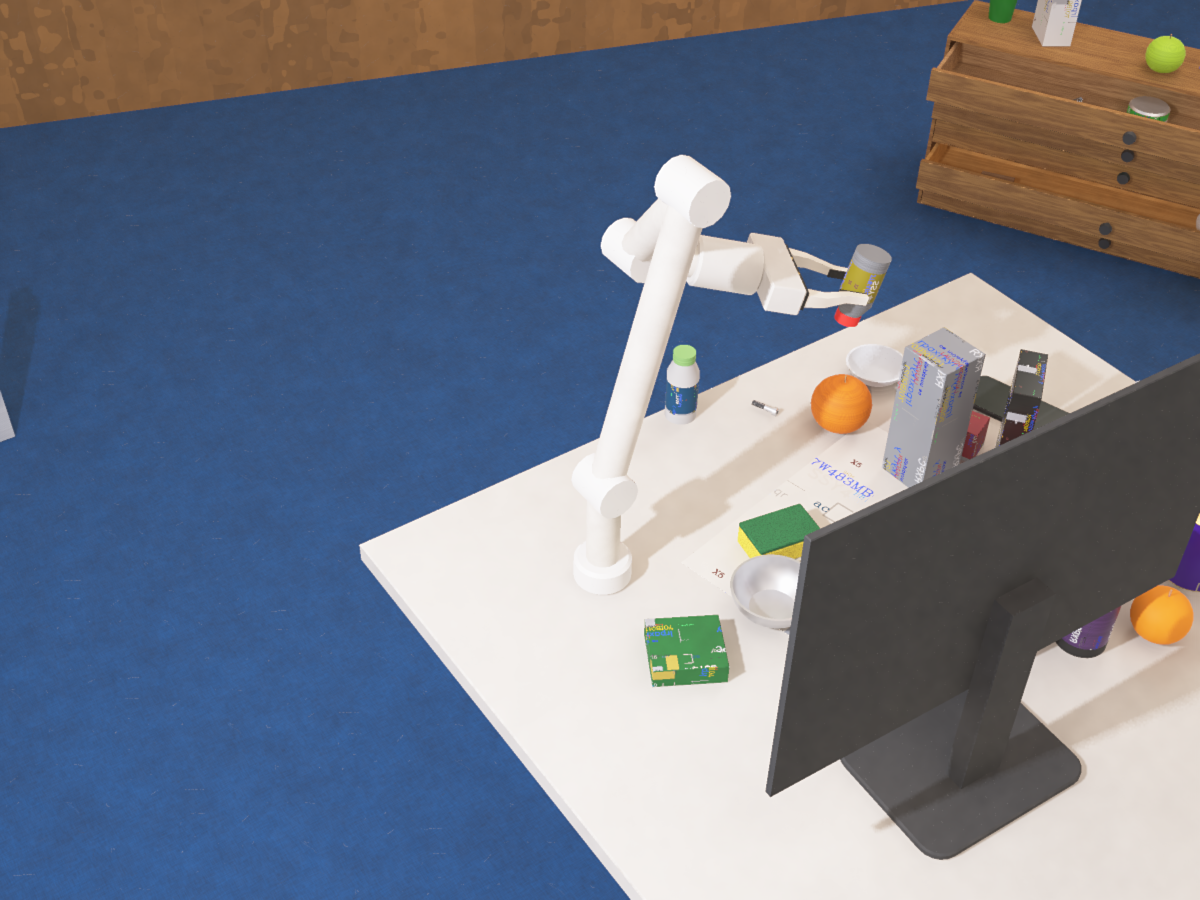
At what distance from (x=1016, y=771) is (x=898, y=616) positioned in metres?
0.37

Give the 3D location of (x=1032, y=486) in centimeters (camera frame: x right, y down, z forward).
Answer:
(38.1, 3.2, 129.9)

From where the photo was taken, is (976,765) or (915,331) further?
(915,331)

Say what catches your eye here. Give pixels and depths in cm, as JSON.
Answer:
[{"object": "monitor", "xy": [981, 610], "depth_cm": 138.9}, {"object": "box", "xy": [932, 406], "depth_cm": 180.9}]

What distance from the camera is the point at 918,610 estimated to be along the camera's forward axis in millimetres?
1319

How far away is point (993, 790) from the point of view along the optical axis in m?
1.55

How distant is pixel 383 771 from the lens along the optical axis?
229.0cm

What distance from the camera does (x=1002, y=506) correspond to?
4.234 feet

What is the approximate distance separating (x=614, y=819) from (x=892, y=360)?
2.813 feet

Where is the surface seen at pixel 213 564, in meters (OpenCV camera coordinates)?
(-0.685, 0.203, 2.614)

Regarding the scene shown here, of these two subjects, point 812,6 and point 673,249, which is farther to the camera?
point 812,6

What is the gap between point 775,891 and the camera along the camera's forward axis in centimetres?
146.7

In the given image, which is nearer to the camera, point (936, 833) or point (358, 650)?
point (936, 833)

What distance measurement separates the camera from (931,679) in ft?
4.65

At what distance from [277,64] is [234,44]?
0.12 meters

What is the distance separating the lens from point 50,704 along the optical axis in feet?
7.79

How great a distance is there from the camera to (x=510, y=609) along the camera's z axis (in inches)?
68.58

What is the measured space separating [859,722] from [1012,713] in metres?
0.21
